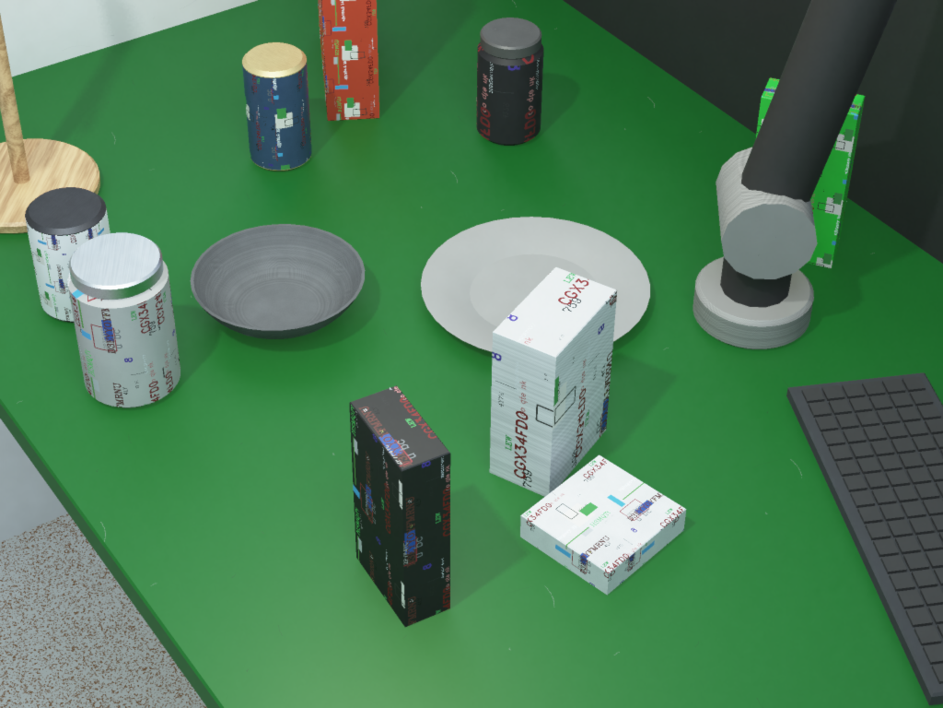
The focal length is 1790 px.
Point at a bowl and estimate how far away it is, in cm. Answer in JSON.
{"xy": [277, 280], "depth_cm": 174.7}
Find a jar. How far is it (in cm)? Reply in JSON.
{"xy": [509, 81], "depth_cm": 188.0}
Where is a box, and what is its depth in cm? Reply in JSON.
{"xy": [551, 381], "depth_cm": 144.4}
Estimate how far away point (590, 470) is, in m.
1.516
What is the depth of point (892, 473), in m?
1.531
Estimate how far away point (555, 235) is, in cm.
179.6
